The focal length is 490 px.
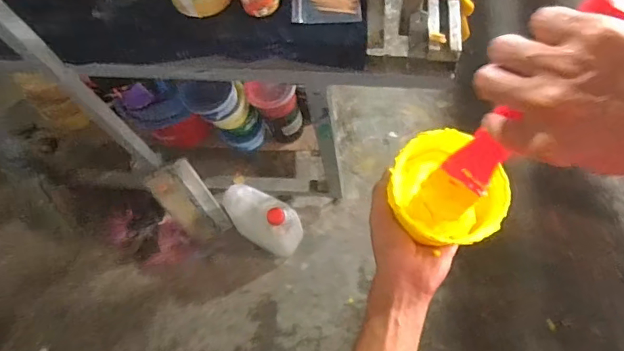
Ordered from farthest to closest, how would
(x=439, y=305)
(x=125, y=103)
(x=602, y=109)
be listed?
(x=439, y=305)
(x=125, y=103)
(x=602, y=109)

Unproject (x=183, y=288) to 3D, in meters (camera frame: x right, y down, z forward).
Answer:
(-0.352, 0.315, 1.440)

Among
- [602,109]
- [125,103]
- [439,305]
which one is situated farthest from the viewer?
[439,305]

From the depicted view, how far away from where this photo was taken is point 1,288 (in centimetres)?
150.6

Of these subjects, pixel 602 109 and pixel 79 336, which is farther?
pixel 79 336

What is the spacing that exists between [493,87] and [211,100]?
36.38 inches

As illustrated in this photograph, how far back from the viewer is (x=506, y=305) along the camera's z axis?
1332 millimetres

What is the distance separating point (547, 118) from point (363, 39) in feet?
1.898

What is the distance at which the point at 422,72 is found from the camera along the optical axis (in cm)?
78.1

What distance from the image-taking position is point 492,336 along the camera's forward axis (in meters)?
1.323

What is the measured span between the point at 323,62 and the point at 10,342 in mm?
1210

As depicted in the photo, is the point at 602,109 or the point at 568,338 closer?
the point at 602,109

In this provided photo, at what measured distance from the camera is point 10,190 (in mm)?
1485

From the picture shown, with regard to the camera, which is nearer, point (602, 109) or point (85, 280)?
point (602, 109)

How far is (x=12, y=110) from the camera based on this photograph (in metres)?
1.379

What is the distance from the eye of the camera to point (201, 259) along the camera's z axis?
57.30 inches

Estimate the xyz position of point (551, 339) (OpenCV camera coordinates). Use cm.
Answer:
(65.5, 44.5, 129.3)

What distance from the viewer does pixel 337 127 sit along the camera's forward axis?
5.214 ft

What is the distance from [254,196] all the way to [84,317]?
597 millimetres

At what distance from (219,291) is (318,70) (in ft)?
2.734

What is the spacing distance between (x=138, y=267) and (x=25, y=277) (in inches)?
12.94

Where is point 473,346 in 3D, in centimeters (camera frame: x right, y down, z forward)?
(44.6, 46.7, 132.3)

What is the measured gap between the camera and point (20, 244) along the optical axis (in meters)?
1.513
